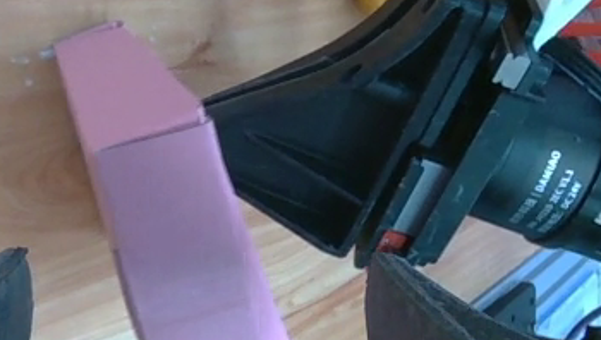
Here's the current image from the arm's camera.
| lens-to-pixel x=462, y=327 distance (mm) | 107 |
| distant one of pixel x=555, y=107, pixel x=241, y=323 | pixel x=555, y=107 |
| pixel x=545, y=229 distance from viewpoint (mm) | 251 |
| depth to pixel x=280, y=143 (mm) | 254 |
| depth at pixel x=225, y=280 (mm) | 143 |
